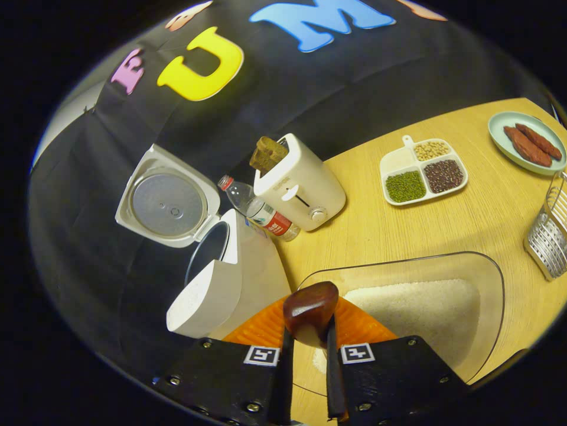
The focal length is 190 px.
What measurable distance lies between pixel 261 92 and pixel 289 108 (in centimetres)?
10.6

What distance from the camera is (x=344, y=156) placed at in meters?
0.503

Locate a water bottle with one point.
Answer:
[259, 210]

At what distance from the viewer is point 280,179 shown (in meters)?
0.322

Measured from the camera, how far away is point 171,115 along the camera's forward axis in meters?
0.540

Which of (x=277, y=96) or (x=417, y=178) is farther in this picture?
(x=277, y=96)

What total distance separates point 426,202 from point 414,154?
0.130 meters

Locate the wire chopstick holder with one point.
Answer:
(560, 228)

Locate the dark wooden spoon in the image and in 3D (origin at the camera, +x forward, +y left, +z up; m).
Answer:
[309, 306], at (0.086, -0.012, -0.055)

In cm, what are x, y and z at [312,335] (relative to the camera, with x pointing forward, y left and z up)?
(8.9, -1.4, -8.1)

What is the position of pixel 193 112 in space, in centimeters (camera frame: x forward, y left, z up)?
(53.5, 33.7, 40.2)

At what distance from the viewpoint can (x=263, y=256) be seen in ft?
1.091

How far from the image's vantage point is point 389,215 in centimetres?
29.4

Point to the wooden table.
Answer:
(478,219)

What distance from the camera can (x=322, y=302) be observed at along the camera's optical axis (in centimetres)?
8.7

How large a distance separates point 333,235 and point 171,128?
0.737 m

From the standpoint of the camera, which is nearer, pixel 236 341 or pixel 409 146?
pixel 236 341

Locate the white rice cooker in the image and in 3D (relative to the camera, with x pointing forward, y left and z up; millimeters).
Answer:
[235, 278], at (231, 64, -96)

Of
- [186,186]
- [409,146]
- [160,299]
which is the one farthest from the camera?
[160,299]

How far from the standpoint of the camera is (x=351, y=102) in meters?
0.436

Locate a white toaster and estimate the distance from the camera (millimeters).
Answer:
[297,180], 322 millimeters

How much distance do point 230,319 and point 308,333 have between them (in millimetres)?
151

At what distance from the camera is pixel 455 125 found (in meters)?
0.241
